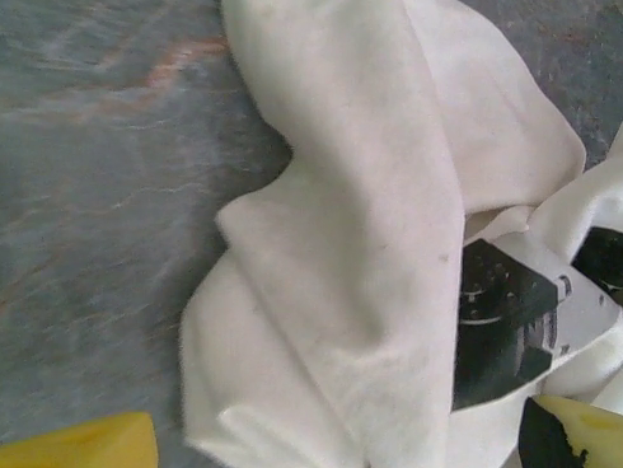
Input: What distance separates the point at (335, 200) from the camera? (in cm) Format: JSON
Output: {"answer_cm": 15.5}
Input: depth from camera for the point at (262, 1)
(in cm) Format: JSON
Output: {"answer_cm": 16.2}
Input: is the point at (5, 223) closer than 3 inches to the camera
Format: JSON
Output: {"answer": false}
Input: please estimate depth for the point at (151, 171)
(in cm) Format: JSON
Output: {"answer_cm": 15.8}
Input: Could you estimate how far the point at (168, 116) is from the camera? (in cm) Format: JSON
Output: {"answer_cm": 16.0}
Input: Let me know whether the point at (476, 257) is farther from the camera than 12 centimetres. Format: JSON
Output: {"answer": true}
